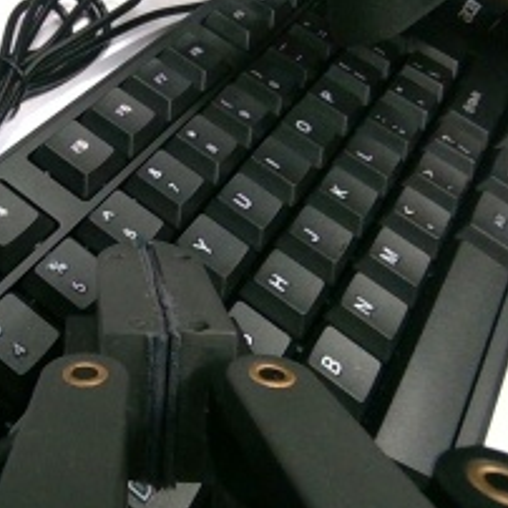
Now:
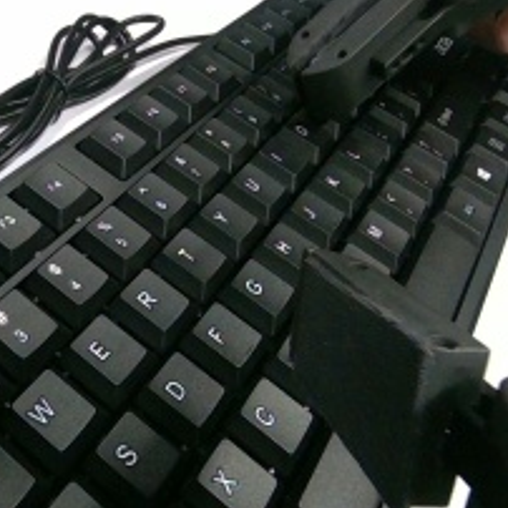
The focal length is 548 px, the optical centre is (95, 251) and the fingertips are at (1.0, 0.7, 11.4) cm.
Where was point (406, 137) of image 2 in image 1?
[426, 130]
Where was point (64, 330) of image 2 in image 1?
[2, 408]
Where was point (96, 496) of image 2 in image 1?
out of view
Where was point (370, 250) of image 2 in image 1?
[382, 279]
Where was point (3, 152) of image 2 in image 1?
out of view
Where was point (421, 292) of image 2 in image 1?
[442, 333]
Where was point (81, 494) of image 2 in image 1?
out of view
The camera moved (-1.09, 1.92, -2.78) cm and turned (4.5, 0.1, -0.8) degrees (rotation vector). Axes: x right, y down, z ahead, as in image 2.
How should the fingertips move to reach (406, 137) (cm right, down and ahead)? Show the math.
Same point in image 1: (426, 130)
Lens distortion: small
Without the rotation = (426, 130) rotated by (-4.5, -0.1, 0.8) degrees = (422, 179)
Parallax in y = 179 - 137 = 42 px
Pixels from centre = 179 - 251 = -72 px
Depth = (focal length * move down - pixels from centre * move ahead) / parallax = (548 * 1.92 - (-72) * (-2.78)) / 42 = (1052.16 - 200.16) / 42 = 852 / 42 = 20.3 cm
Right of the camera = (x - centre x) * depth / focal length = (406 - 95) * 20.3 / 548 = 11.5 cm
Down from the camera = (y - centre y) * depth / focal length = (137 - 251) * 20.3 / 548 = -4.2 cm
From the fingertips = (right, down, depth) - fingertips = (11.5, -4.2, 20.3) - (1.0, 0.7, 11.4) = (10.5, -4.9, 8.9) cm
If I closed now, would that point be between the fingertips? no
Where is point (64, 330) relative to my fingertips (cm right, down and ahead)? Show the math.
Same point in image 1: (2, 408)
Lens distortion: small
Without the rotation = (2, 408) rotated by (-4.5, -0.1, 0.8) degrees = (-4, 454)
Parallax in y = 454 - 330 = 124 px
Pixels from centre = 454 - 251 = 203 px
Depth = (focal length * move down - pixels from centre * move ahead) / parallax = (548 * 1.92 - 203 * (-2.78)) / 124 = (1052.16 - (-564.34)) / 124 = 1616.5 / 124 = 13.0 cm
Right of the camera = (x - centre x) * depth / focal length = (64 - 95) * 13.0 / 548 = -0.7 cm
Down from the camera = (y - centre y) * depth / focal length = (330 - 251) * 13.0 / 548 = 1.9 cm
From the fingertips = (right, down, depth) - fingertips = (-0.7, 1.9, 13.0) - (1.0, 0.7, 11.4) = (-1.7, 1.2, 1.6) cm
If I closed now, would that point be between the fingertips? maybe
